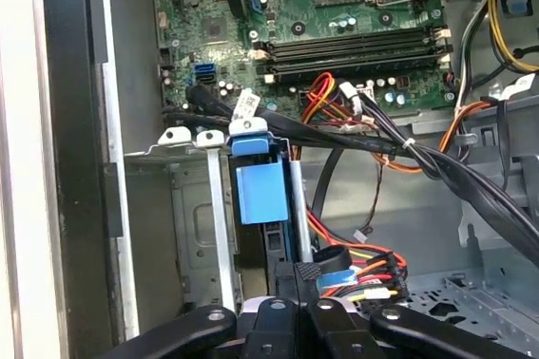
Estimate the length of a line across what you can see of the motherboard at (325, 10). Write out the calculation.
True size ≈ 24.6 cm
Edges: (156, 10), (443, 10)
Size in pixels = 443 - 156 = 287 px
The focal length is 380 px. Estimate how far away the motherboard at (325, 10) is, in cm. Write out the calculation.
Distance from the camera = focal length · true size / size in pixels = 380 · 24.6 / 287 = 32.6 cm
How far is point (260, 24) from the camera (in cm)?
32.2
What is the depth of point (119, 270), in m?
0.160
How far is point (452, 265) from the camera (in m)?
0.320
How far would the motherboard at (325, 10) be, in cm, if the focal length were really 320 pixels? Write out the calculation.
Distance from the camera = focal length · true size / size in pixels = 320 · 24.6 / 287 = 27.4 cm
